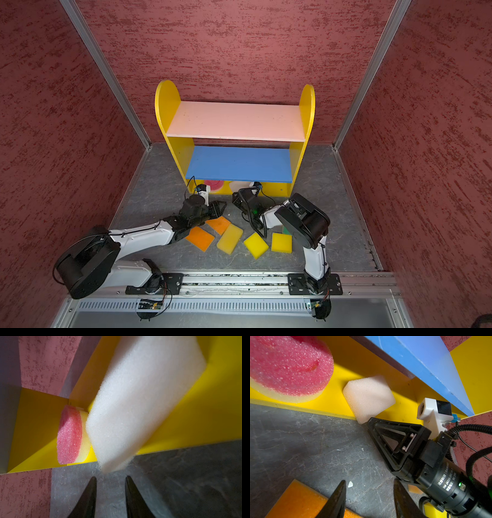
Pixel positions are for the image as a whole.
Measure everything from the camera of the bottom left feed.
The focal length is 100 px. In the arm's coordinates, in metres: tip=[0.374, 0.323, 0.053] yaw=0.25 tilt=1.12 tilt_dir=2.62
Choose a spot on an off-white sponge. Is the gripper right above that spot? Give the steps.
Off-white sponge: pixel (138, 406)
Spot straight below the gripper: (134, 476)
Gap right in the image ≈ 0.034 m
Gap up in the image ≈ 0.059 m
Image right, in the arm's axes = (cos(yaw), sin(yaw)) = (cos(0.25), sin(0.25)) = (0.969, 0.247)
Image up, in the arm's axes = (-sin(yaw), cos(yaw)) = (-0.247, 0.969)
Move = gap right × image right + gap up × image up = 0.034 × (0.969, 0.247) + 0.059 × (-0.247, 0.969) = (0.018, 0.066) m
Goal = tip + move = (0.374, 0.323) + (0.018, 0.066) = (0.392, 0.389) m
Length of the move = √(0.018² + 0.066²) = 0.068 m
Lined up (within 0.02 m)? 0.068 ≥ 0.02, so no
